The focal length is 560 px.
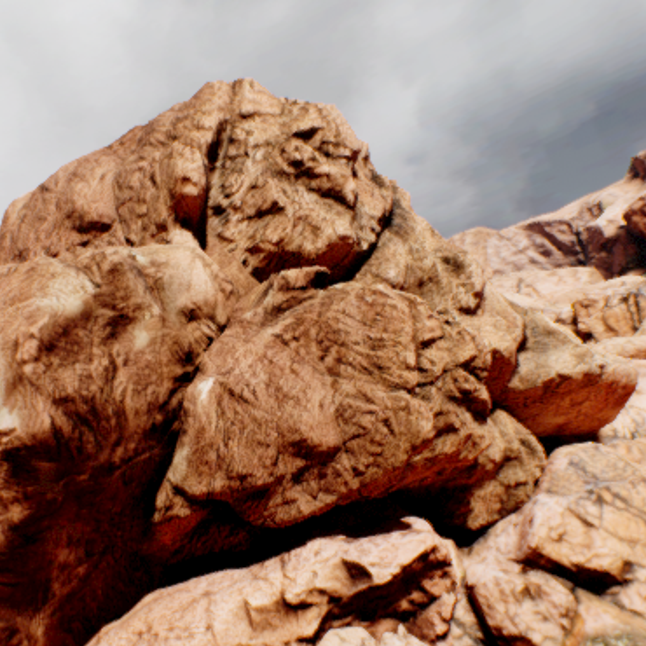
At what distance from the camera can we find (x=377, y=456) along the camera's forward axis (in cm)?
2188

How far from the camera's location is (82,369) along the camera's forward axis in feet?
56.6

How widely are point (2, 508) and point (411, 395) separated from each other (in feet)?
49.0

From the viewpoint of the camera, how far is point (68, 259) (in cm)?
1929

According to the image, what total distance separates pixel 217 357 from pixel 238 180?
9994 millimetres

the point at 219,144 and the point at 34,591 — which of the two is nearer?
the point at 34,591

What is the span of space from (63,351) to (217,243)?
476 inches

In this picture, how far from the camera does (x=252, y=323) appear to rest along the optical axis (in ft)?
77.2

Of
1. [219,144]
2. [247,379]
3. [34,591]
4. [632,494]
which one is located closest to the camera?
[34,591]

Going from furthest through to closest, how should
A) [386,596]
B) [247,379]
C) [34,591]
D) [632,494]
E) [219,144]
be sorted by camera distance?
[219,144] > [632,494] > [386,596] > [247,379] > [34,591]

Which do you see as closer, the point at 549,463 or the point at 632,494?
the point at 632,494

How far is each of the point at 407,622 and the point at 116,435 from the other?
14852 mm

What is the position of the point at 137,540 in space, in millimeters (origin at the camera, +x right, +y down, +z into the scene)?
(-7614, 8829, 21750)

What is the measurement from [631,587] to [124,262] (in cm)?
2313

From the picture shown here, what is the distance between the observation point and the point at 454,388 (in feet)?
80.5

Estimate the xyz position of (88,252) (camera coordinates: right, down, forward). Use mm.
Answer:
(-8757, -2636, 19693)

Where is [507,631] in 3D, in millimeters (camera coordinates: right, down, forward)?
(7218, 12436, 23770)

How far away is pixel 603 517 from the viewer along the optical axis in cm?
2511

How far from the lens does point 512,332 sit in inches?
1080

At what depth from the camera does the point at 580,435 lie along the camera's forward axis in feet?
102

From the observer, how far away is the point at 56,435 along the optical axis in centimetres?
1575

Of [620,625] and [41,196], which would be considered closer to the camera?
[620,625]

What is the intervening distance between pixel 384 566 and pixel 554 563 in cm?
750
